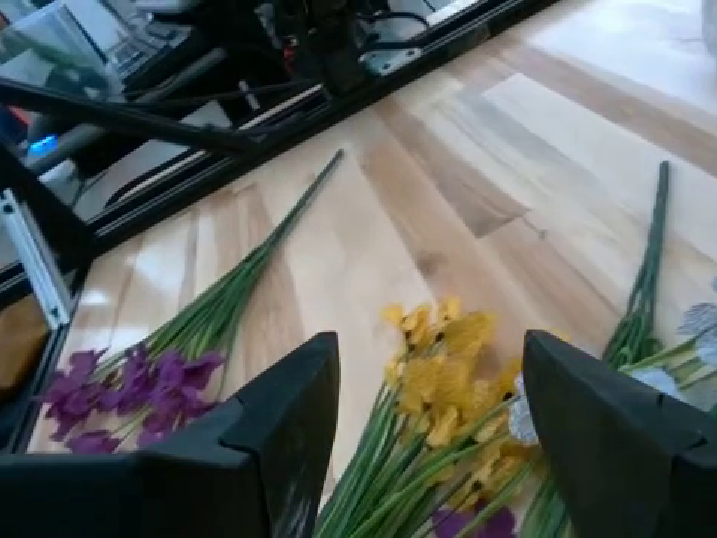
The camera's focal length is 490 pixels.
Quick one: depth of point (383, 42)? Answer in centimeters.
56 cm
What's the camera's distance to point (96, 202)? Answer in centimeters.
69 cm
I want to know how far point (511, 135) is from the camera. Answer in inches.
15 in
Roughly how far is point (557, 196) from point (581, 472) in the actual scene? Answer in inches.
10 in
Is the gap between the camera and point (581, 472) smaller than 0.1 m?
Yes
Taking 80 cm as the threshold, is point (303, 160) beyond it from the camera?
No
